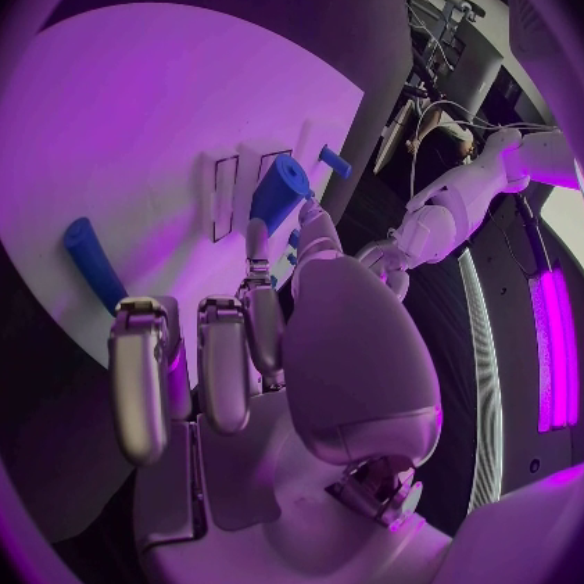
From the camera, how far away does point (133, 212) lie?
7.5 centimetres

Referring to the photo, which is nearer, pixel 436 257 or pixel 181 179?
pixel 181 179

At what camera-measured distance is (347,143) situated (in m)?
0.300

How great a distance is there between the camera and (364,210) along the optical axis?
5.175 ft

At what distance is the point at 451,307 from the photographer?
148.0 centimetres

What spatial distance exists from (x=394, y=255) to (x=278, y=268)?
22.4 cm

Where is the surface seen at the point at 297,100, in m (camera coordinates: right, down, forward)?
(0.005, -0.133, 0.129)

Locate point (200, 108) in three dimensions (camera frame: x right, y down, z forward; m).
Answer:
(-0.049, -0.078, 0.073)

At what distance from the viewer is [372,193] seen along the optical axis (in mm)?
1792

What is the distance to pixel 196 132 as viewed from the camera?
8.0 centimetres

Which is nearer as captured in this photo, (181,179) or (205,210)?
(181,179)

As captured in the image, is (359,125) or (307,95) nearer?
(307,95)

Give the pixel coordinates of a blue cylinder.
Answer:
(279, 192)

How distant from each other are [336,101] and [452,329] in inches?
75.24

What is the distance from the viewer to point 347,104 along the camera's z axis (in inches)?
7.98

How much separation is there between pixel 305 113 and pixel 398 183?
7.828 feet

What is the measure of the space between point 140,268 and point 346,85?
0.265 metres

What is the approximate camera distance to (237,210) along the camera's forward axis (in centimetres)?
13.7
